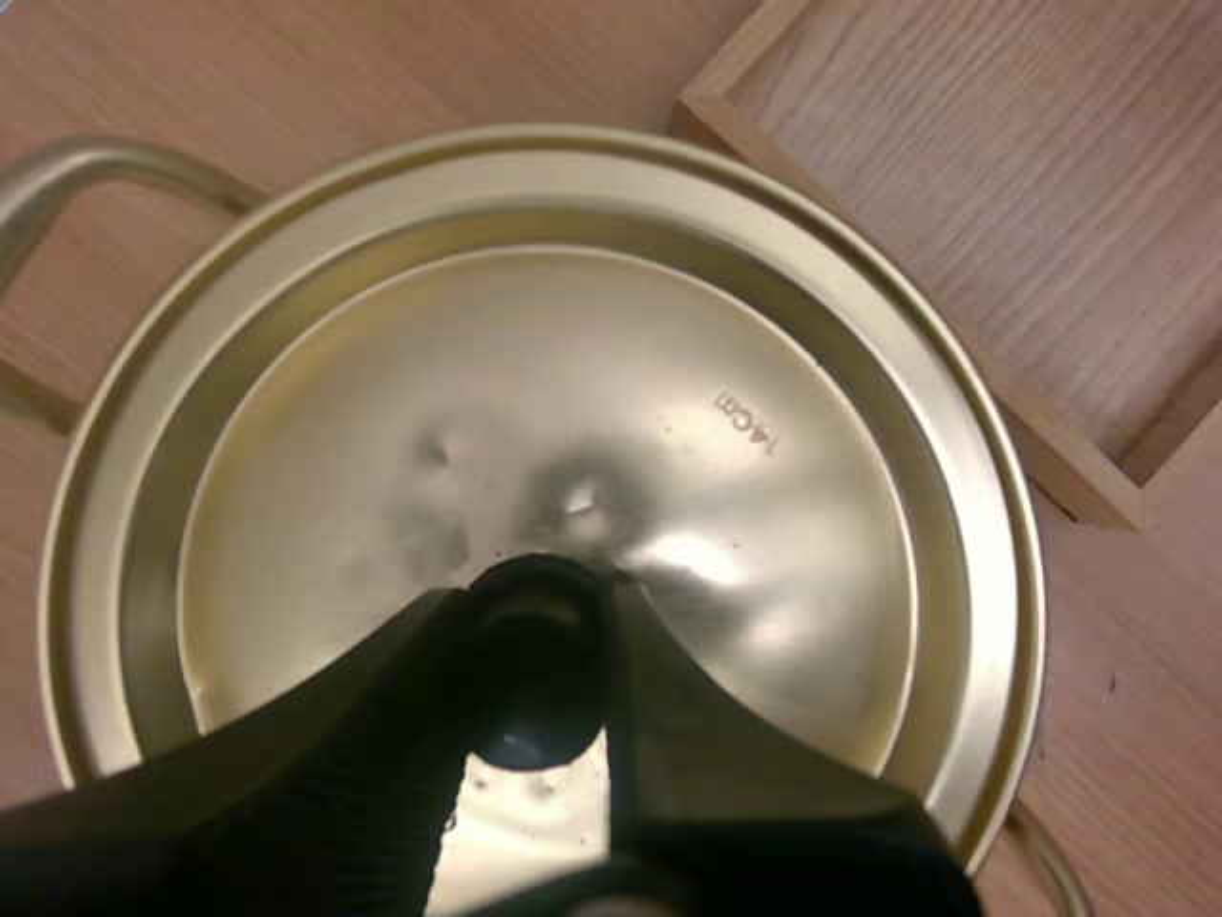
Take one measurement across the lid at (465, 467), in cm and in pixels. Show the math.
Real size ≈ 16.5 cm
Edge pixels: (80, 429), (1030, 523)
Size in pixels = √((1030 − 80)² + (523 − 429)²) = 955 px
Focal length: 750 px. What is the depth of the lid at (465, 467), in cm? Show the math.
Distance from the camera = focal length × real size / size in pixels = 750 × 16.5 / 955 = 13.0 cm
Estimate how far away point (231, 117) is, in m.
0.19
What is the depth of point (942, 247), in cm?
19.7
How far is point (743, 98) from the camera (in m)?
0.19
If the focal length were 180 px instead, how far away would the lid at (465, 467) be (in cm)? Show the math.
Distance from the camera = focal length × real size / size in pixels = 180 × 16.5 / 955 = 3.1 cm
